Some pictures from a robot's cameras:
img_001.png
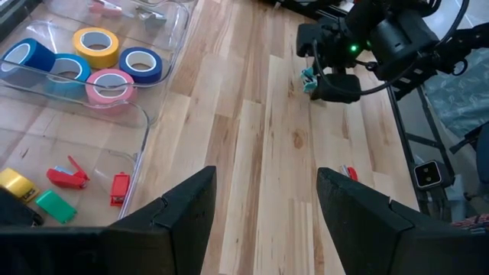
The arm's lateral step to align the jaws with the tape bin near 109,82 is 0.21 m left.
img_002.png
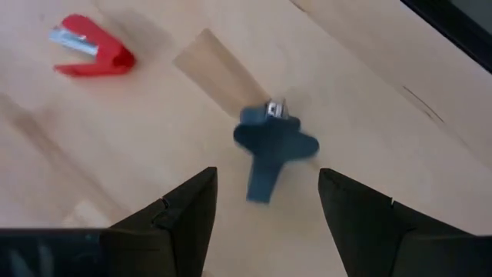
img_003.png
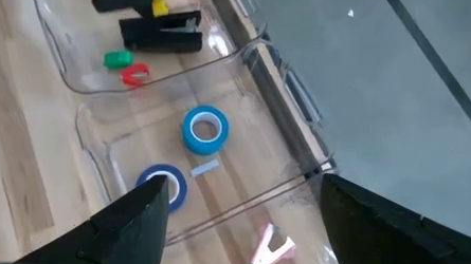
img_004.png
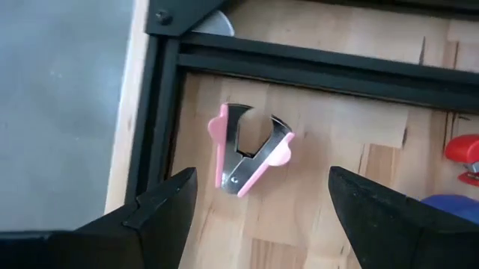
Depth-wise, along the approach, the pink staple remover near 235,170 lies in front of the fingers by 0.03 m.
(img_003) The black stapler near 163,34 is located 0.42 m from the end effector's fingertips.
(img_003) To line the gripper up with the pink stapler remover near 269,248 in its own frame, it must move 0.24 m down.
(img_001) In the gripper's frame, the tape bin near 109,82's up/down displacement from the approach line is 0.01 m up.
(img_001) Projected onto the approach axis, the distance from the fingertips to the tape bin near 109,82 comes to 0.26 m.
